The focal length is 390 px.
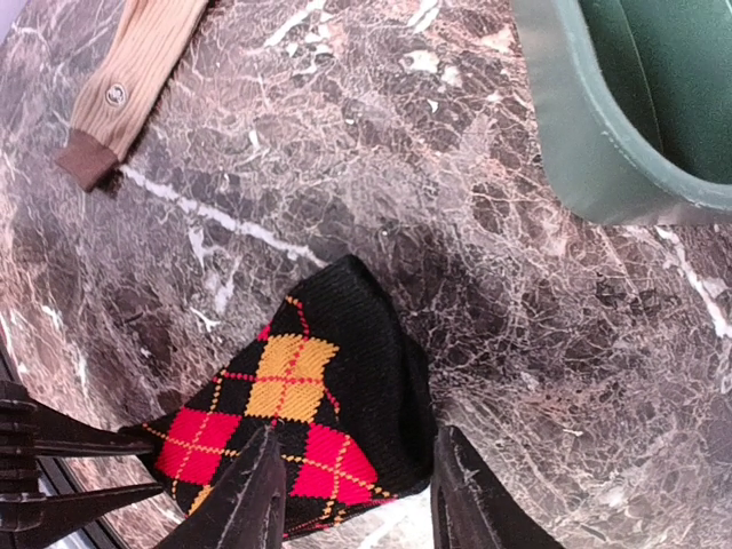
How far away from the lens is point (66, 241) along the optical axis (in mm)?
207

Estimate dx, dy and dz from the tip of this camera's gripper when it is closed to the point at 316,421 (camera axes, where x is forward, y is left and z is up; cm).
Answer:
(4.5, 1.5, -0.3)

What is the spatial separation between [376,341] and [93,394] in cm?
18.5

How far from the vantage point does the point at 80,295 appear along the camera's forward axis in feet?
0.658

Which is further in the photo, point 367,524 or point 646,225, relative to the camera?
point 367,524

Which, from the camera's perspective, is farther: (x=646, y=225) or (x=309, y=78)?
(x=309, y=78)

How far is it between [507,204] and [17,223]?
0.339m

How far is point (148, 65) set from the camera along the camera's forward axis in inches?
7.37

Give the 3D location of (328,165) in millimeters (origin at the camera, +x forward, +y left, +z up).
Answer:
(159, 11, 45)

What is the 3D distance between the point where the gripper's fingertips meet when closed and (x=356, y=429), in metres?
0.039

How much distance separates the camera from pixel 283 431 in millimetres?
143

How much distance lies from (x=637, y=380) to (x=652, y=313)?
0.027 metres

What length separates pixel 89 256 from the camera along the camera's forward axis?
199mm

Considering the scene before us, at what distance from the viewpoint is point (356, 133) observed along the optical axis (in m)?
0.156

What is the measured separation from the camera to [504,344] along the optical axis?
138mm

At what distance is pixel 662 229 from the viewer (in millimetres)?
121

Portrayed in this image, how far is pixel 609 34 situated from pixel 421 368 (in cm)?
16.3

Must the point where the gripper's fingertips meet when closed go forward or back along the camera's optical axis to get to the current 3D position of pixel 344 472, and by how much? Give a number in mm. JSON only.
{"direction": "forward", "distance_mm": 38}

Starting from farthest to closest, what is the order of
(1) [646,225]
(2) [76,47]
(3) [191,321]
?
1. (2) [76,47]
2. (3) [191,321]
3. (1) [646,225]

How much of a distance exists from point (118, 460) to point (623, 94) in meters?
0.322

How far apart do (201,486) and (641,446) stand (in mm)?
186

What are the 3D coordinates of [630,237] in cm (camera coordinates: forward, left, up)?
(12.5, -10.6, 1.4)

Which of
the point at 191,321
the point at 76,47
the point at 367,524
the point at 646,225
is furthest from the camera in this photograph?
the point at 76,47

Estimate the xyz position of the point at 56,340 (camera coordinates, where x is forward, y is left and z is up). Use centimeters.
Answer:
(20.8, 20.1, -4.5)

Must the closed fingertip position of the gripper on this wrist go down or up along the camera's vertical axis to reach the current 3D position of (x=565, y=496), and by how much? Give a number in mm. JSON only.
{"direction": "down", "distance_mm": 40}

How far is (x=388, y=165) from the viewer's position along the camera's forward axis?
0.152 m
